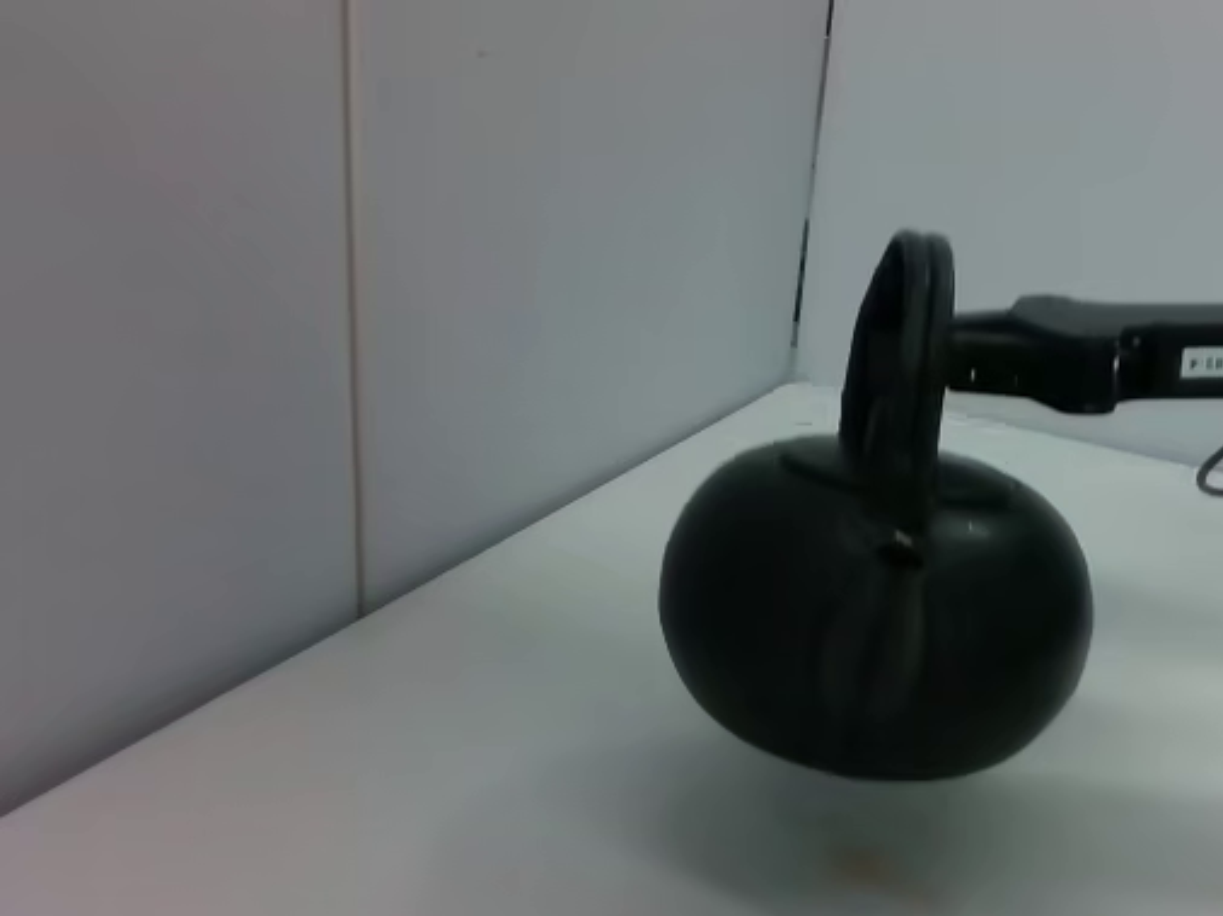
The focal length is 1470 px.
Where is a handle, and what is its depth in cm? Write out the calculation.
Pixel: (900, 356)
Edge pixels: (882, 506), (910, 232)
Apparent size = √((910 - 882)² + (506 - 232)²) = 275 px
Real size ≈ 7.3 cm
Distance = focal length × real size / apparent size = 1470 × 7.3 / 275 = 39.0 cm
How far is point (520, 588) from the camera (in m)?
0.61
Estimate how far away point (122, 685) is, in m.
0.48
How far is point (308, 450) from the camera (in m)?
0.53
